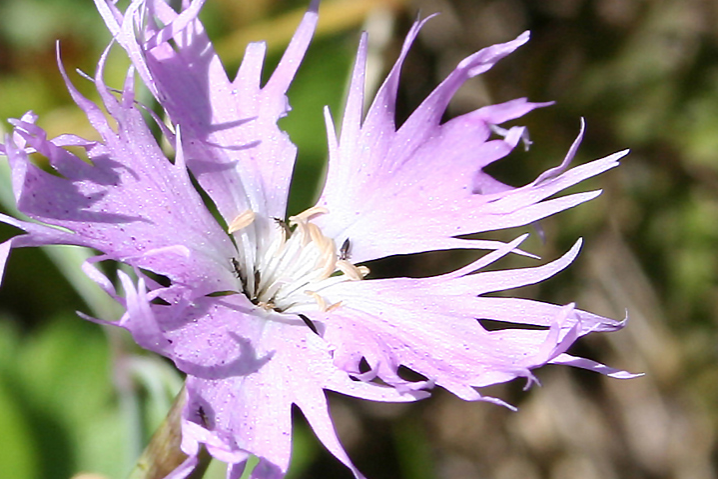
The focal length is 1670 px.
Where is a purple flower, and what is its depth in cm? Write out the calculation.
Position in the image: (309, 263)
Edge pixels: (10, 135), (621, 373)
Size in pixels = sqrt((621 - 10)**2 + (373 - 135)**2) = 656 px
True size ~ 3.7 cm
Distance from the camera = focal length * true size / size in pixels = 1670 * 3.7 / 656 = 9.4 cm
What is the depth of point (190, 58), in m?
0.094
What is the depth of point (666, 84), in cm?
15.0
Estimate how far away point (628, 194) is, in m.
0.154
